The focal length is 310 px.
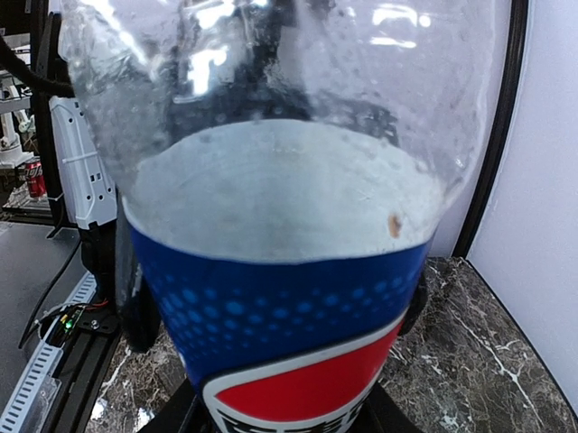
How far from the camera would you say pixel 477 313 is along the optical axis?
493mm

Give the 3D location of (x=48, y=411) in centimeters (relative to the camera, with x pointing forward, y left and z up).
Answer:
(25.7, 29.1, -24.4)

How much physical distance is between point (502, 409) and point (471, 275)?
351 millimetres

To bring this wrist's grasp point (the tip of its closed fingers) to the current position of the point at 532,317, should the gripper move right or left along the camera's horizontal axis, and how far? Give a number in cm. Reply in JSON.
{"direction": "right", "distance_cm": 49.9}

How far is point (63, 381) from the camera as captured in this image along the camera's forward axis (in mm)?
305

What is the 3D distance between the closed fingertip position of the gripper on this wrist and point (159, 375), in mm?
340

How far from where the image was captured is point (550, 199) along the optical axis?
0.435 meters

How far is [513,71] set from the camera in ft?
1.622

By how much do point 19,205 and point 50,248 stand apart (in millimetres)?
300

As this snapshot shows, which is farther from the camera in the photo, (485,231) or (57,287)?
(485,231)

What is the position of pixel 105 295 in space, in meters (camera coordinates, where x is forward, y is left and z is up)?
(0.440, 0.286, -0.128)

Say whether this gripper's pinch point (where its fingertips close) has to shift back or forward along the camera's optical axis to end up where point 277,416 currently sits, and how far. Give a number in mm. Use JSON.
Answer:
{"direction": "back", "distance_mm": 39}

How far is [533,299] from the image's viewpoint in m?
0.455

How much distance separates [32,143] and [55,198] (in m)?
0.758

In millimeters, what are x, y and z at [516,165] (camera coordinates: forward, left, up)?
(535, -516, 113)

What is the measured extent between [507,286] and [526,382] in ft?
0.819

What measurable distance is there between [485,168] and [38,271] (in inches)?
39.31

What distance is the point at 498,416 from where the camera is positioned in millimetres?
299

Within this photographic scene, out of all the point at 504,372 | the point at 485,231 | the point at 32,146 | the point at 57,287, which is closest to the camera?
the point at 504,372

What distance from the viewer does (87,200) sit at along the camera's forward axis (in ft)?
1.213

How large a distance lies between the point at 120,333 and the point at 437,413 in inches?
18.08

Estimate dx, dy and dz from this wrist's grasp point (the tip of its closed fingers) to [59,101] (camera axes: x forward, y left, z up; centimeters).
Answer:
(22.6, 29.5, 20.6)

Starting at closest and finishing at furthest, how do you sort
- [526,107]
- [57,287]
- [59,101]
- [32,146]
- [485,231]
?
[59,101] → [57,287] → [526,107] → [485,231] → [32,146]

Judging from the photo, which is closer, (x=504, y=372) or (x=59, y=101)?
(x=59, y=101)

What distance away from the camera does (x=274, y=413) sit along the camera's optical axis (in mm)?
54

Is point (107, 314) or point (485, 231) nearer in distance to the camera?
point (107, 314)

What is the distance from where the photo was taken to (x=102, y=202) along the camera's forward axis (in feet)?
1.255
